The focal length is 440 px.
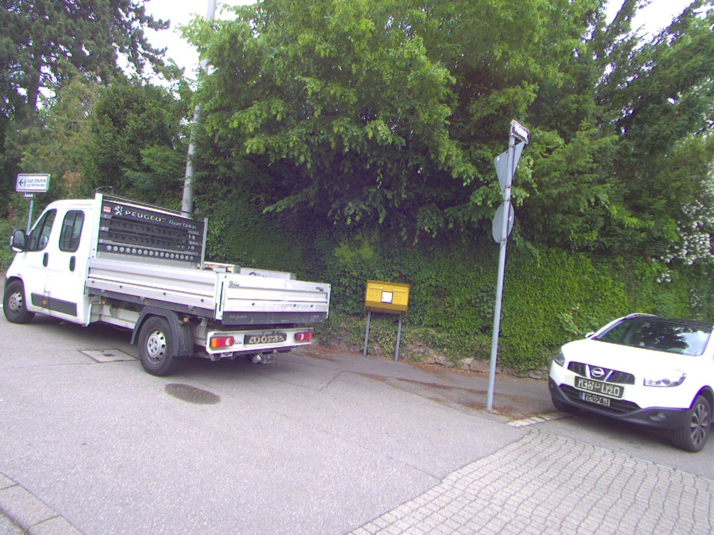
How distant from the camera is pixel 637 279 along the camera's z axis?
9.67 m

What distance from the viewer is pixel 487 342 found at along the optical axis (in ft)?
29.5

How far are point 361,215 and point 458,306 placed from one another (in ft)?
8.74

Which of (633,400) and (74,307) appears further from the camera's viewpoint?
(74,307)

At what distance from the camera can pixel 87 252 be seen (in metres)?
6.35

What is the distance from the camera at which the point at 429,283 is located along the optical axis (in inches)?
351

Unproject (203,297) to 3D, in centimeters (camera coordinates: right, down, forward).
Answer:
(-175, 33, 495)

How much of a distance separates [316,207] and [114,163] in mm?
5630

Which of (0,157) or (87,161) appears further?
(0,157)

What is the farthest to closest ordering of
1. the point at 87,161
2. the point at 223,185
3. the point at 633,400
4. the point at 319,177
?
the point at 87,161 > the point at 223,185 > the point at 319,177 > the point at 633,400

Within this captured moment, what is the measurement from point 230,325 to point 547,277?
6678mm

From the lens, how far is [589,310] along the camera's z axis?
925cm

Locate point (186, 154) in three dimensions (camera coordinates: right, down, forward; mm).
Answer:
(-4110, -2619, 10589)

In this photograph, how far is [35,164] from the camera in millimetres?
13925

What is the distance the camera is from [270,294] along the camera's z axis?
538 cm

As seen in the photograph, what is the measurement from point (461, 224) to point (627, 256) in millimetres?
3920

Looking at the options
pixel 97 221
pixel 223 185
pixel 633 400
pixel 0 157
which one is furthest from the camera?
pixel 0 157

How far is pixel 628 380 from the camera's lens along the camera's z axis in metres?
5.54

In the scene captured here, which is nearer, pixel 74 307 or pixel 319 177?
pixel 74 307

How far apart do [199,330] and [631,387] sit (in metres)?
5.37

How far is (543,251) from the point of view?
902cm

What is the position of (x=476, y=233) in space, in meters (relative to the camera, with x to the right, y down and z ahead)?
(2.44, -0.65, 9.10)

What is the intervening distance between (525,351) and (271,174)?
243 inches
